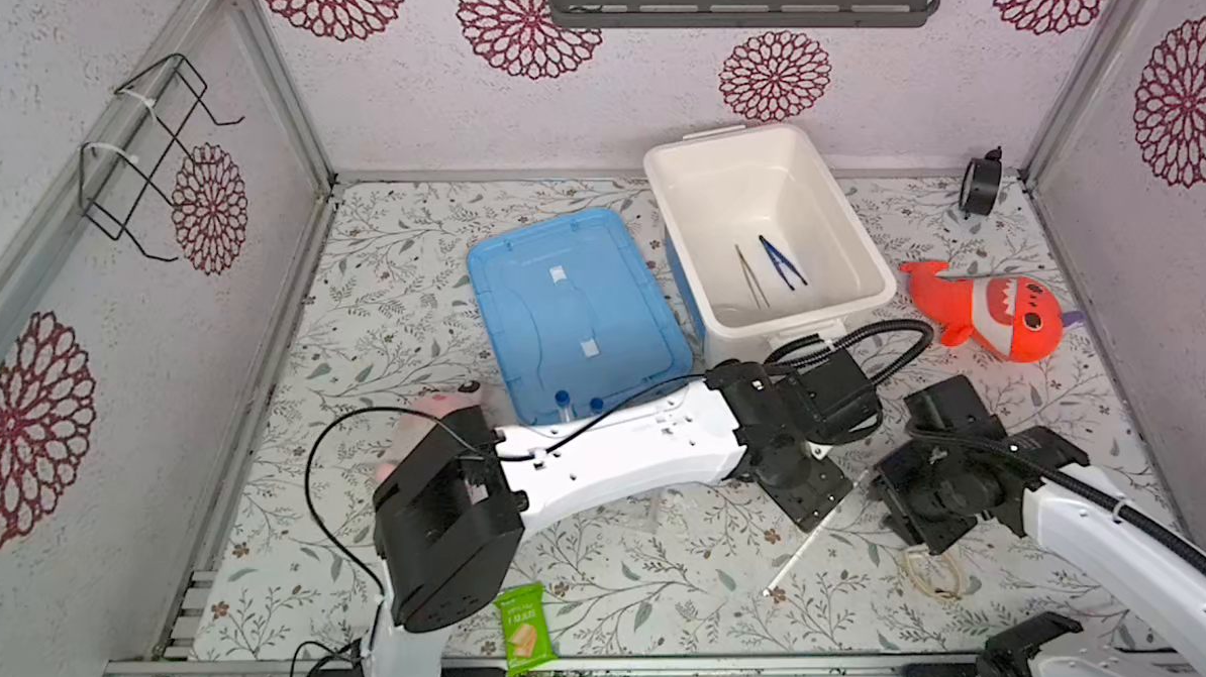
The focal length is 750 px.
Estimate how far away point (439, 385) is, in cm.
99.2
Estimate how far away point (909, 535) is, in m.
0.768
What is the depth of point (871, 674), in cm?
79.1
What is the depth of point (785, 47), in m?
1.115
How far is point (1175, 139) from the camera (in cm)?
97.1
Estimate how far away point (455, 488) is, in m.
0.513
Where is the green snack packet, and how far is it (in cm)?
(528, 638), 79.1 cm
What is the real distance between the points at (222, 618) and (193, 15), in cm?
69.2
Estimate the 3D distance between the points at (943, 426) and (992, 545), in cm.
27.5
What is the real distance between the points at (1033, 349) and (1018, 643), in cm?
38.8
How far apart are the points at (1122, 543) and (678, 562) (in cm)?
46.7
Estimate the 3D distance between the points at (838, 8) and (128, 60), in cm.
82.5
